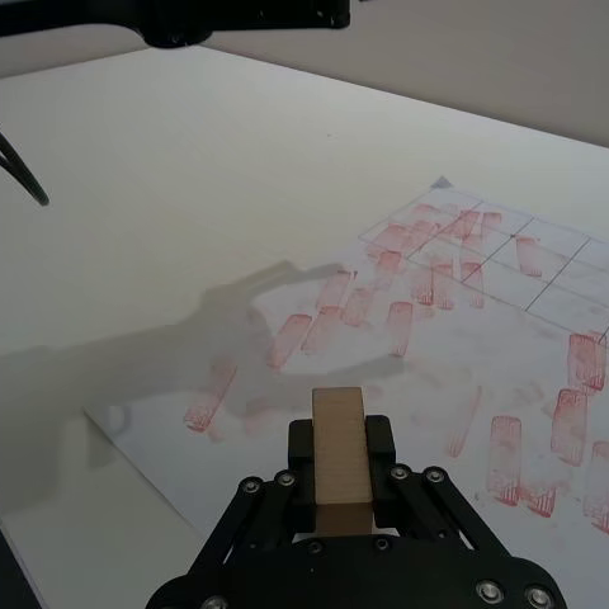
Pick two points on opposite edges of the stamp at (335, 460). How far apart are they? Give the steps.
True span: about 1.7 cm
Opposite edges: (313, 462), (368, 459)
Apparent span = sqrt((368 - 313)^2 + (462 - 459)^2) = 55 px
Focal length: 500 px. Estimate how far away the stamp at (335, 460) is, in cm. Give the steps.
Distance from the camera = focal length * true span / apparent span = 500 * 1.7 / 55 = 15.5 cm
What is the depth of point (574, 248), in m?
0.32
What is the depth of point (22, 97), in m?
0.58
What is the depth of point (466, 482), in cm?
19.2
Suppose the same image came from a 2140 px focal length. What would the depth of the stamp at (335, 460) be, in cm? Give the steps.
Distance from the camera = focal length * true span / apparent span = 2140 * 1.7 / 55 = 66.1 cm
